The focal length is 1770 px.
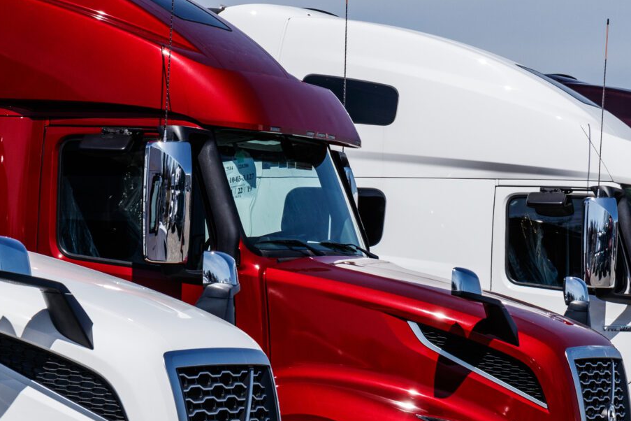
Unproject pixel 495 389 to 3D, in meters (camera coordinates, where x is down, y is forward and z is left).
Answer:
(0.96, 9.41, -0.96)

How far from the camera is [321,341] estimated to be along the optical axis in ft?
31.1

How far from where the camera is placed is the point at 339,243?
33.5 ft

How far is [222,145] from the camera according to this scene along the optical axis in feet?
32.0

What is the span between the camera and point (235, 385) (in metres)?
6.46

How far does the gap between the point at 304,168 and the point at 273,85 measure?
0.50m

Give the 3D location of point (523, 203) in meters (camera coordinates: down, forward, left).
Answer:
(-0.05, 12.44, -1.46)

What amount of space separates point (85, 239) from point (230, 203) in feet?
2.68

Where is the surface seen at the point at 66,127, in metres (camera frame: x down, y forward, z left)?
(-0.45, 9.79, 1.36)

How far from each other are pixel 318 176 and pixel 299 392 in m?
1.43

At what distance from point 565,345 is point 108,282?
363 centimetres

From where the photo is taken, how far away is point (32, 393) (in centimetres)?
591

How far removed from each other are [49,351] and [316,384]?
359 centimetres

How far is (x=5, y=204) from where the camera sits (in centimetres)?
974

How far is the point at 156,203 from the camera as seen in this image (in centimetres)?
838

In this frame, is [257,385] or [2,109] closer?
[257,385]

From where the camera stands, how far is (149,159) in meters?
8.29

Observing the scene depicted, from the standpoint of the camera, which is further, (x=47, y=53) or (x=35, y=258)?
(x=47, y=53)

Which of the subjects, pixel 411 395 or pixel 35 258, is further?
pixel 411 395

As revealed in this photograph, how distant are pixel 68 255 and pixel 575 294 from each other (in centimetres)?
339

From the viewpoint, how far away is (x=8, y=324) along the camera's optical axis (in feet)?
19.5
